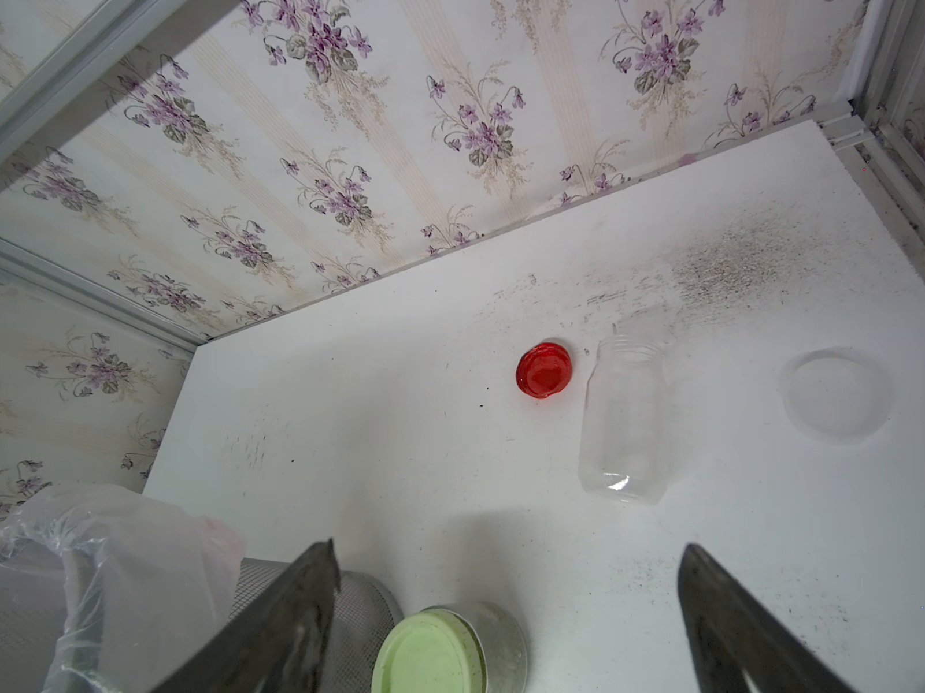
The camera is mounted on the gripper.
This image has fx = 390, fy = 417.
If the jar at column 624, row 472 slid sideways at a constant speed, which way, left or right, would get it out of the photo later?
left
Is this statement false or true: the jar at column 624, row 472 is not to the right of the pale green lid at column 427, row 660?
false
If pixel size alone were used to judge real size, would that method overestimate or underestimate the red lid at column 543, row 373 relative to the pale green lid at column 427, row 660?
underestimate
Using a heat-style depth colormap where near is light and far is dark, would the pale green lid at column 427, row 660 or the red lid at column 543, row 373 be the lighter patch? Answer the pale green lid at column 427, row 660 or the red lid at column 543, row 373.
the pale green lid
